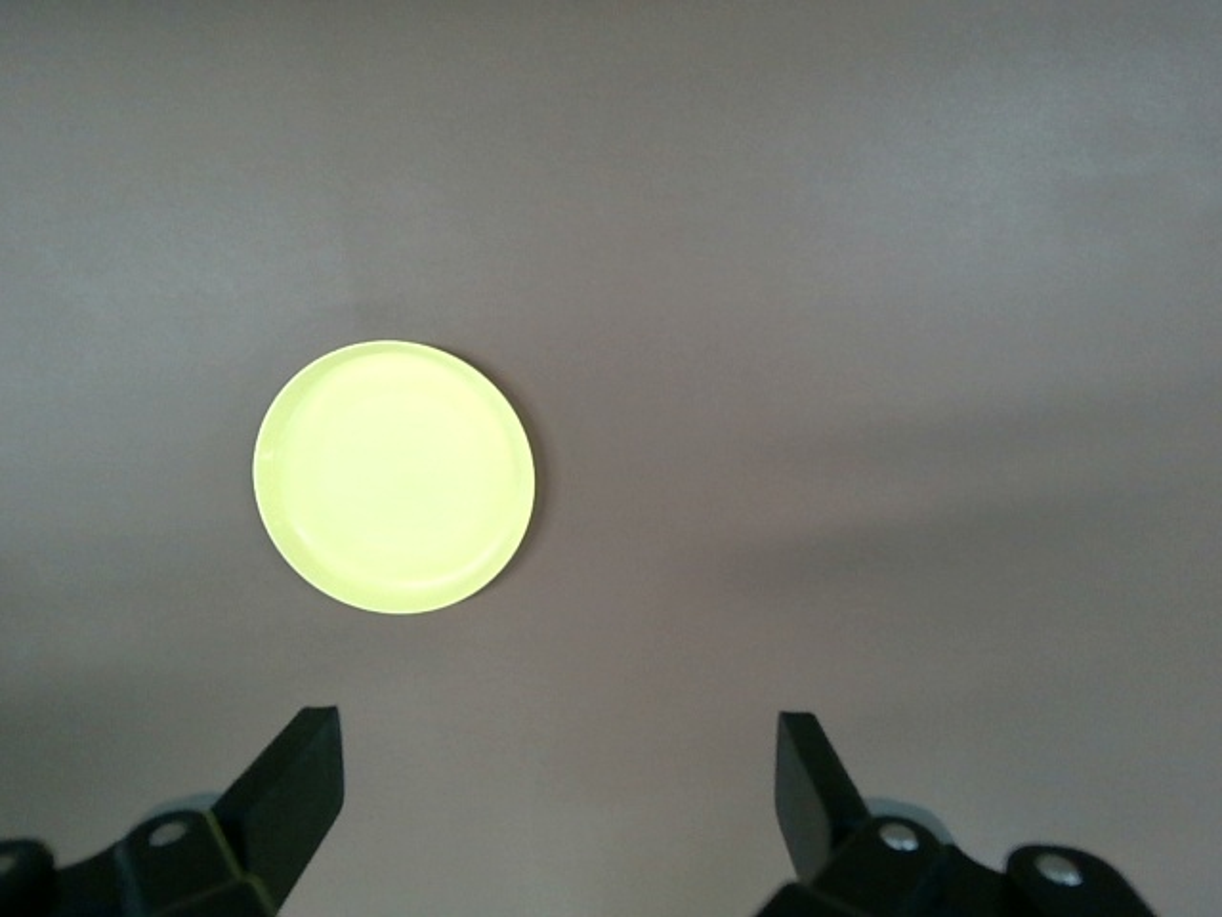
Operator: Can you estimate how wide the yellow plate near (392, 457) actually is?
Robot: 0.186 m
